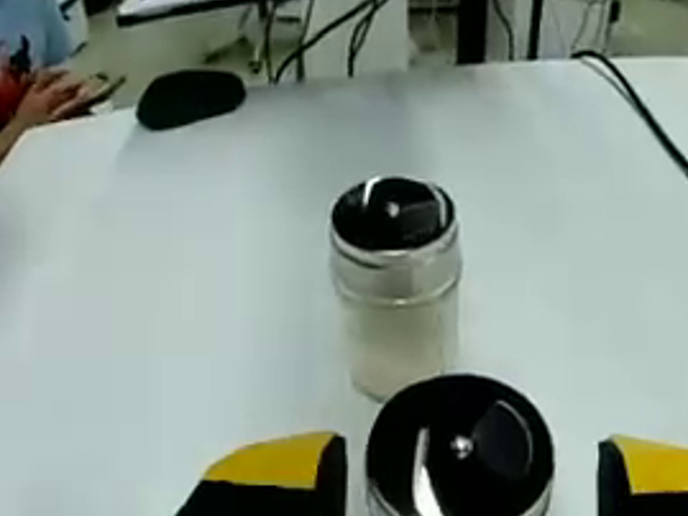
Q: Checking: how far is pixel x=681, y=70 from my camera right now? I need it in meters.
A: That's 0.46m.
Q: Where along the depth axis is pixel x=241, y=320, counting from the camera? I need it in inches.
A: The camera is 11in from pixel x=241, y=320.
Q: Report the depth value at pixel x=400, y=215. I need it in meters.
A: The depth is 0.18m.
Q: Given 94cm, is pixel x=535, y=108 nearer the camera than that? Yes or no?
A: Yes.
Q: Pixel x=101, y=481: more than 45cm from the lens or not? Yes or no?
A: No.
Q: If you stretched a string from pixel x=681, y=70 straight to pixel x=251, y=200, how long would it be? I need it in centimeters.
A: approx 46cm
